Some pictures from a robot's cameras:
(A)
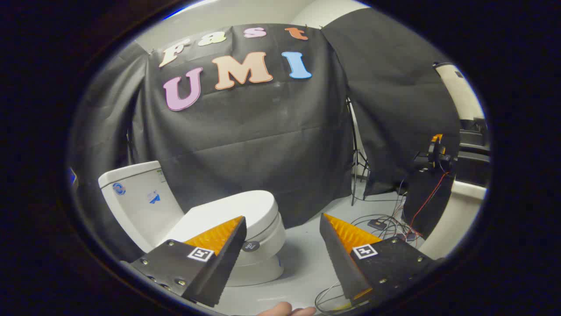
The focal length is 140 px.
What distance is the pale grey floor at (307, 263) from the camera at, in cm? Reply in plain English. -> From the viewpoint of this photo, the pale grey floor at (307, 263) is 53.4 cm away.
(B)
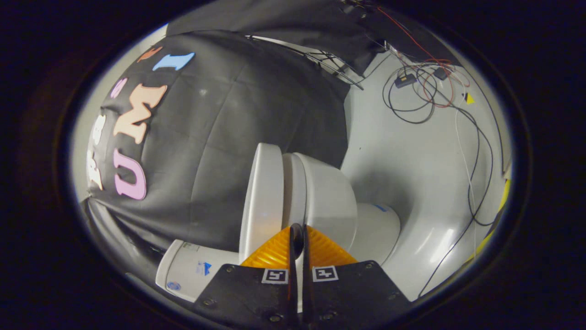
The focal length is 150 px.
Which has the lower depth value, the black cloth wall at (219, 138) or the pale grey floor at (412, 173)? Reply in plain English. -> Of the black cloth wall at (219, 138) and the pale grey floor at (412, 173), the shallower in depth is the pale grey floor.
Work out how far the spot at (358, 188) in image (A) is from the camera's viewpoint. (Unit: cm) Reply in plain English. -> The spot at (358, 188) in image (A) appears at a camera distance of 124.1 cm.
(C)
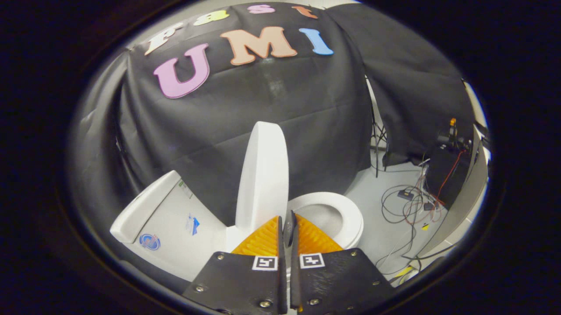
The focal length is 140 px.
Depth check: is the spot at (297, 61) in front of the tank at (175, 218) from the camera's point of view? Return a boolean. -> false
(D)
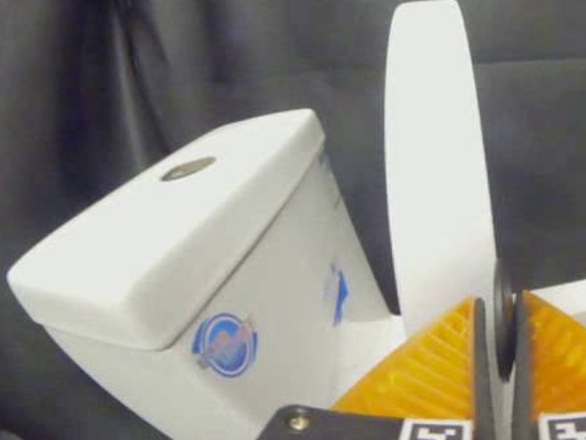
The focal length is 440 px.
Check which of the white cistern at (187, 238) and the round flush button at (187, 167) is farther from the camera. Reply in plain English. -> As for the white cistern at (187, 238) and the round flush button at (187, 167), the farther away is the round flush button.
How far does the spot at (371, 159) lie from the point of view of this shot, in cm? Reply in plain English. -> From the lens, the spot at (371, 159) is about 72.7 cm away.
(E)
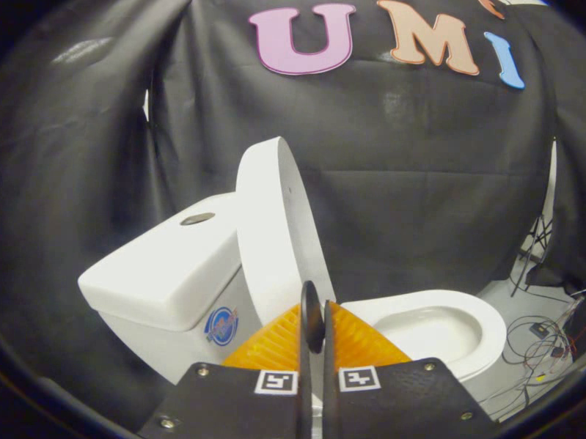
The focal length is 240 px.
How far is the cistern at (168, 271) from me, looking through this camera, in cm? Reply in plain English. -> The estimated depth of the cistern at (168, 271) from the camera is 15.4 cm.
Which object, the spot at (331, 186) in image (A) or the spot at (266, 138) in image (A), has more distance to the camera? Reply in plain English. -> Between the spot at (331, 186) in image (A) and the spot at (266, 138) in image (A), the object deeper in the scene is the spot at (331, 186) in image (A).
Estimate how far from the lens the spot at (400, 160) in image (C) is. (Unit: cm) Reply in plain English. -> The spot at (400, 160) in image (C) is at a depth of 103.2 cm.
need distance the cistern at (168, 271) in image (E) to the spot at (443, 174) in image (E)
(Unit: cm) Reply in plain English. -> Going straight from the cistern at (168, 271) in image (E) to the spot at (443, 174) in image (E) covers 75.8 cm.
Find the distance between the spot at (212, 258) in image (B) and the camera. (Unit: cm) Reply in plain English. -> The z-distance from the camera to the spot at (212, 258) in image (B) is 36.5 cm.
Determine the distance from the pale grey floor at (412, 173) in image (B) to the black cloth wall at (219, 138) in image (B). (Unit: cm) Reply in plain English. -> In the real scene, the pale grey floor at (412, 173) in image (B) and the black cloth wall at (219, 138) in image (B) are separated by 78.0 cm, point to point.
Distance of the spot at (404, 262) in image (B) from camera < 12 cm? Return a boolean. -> false
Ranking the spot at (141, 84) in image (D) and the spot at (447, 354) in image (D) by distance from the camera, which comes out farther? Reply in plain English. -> Checking the spot at (141, 84) in image (D) against the spot at (447, 354) in image (D), the farther from the camera turns out to be the spot at (141, 84) in image (D).
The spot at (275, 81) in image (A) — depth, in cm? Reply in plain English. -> The spot at (275, 81) in image (A) is at a depth of 77.7 cm.
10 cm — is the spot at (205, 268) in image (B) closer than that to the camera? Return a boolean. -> false
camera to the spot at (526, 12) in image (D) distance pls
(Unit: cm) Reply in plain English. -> From the lens, the spot at (526, 12) in image (D) is about 51.8 cm away.
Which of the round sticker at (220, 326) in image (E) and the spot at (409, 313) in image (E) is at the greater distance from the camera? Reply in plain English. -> When the round sticker at (220, 326) in image (E) and the spot at (409, 313) in image (E) are compared by camera distance, the farther is the spot at (409, 313) in image (E).
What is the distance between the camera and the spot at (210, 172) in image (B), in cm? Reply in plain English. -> The spot at (210, 172) in image (B) sits 61.4 cm from the camera.
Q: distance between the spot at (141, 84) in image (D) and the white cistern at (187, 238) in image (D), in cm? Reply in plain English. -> Going straight from the spot at (141, 84) in image (D) to the white cistern at (187, 238) in image (D) covers 44.1 cm.
